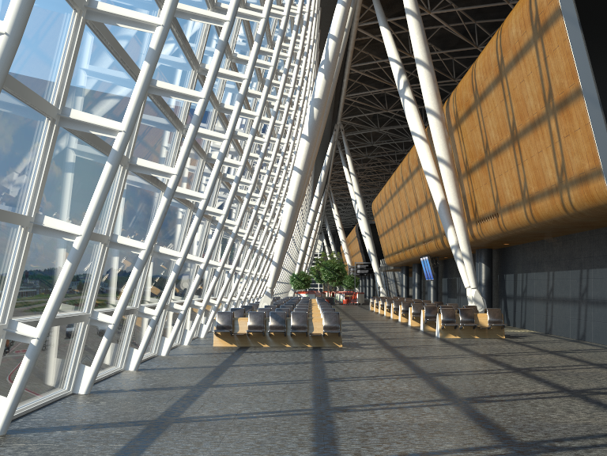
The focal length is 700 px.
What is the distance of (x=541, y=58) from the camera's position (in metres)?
15.6

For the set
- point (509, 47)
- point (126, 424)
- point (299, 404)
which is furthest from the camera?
point (509, 47)

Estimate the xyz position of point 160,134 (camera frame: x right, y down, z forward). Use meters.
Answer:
(-2.32, -1.50, 11.41)

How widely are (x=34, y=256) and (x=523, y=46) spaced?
41.9 feet

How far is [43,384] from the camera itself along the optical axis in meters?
8.55

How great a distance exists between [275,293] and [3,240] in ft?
152

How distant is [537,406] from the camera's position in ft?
28.7

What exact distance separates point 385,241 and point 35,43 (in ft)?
149

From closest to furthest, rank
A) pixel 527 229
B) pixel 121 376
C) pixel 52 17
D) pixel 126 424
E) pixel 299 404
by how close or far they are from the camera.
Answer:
pixel 52 17
pixel 126 424
pixel 299 404
pixel 121 376
pixel 527 229

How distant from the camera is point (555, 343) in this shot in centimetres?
1844

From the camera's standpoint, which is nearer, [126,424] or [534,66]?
[126,424]

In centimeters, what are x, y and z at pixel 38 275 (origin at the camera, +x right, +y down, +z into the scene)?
(-296, 52, 764)

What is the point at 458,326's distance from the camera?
67.6 ft

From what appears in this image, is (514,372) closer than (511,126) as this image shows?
Yes

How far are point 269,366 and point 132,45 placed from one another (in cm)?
643

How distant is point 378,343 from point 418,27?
1132 centimetres

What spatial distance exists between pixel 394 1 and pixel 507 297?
1979 cm

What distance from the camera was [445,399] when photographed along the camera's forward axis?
924 centimetres

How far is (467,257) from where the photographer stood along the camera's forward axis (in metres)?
25.0

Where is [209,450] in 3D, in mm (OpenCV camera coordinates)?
(-857, 2038, 6217)

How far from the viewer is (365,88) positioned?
56.0 m

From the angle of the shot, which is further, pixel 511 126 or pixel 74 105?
pixel 511 126

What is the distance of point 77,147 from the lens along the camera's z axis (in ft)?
26.2
